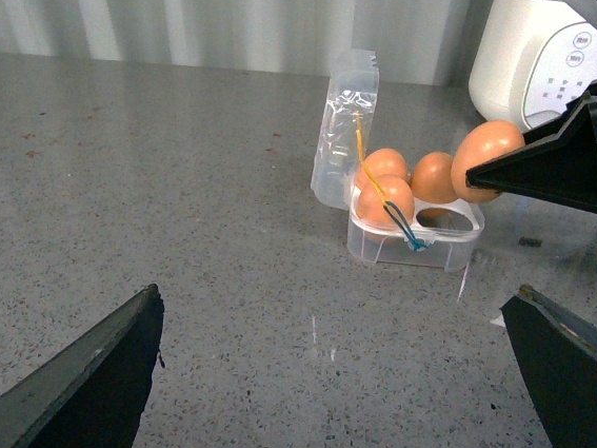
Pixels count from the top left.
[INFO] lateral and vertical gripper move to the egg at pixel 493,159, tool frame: right: 11.2 centimetres; down: 3.1 centimetres
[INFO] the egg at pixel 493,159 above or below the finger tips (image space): above
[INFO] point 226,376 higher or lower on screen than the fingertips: lower
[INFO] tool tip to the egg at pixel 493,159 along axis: 16.0 centimetres
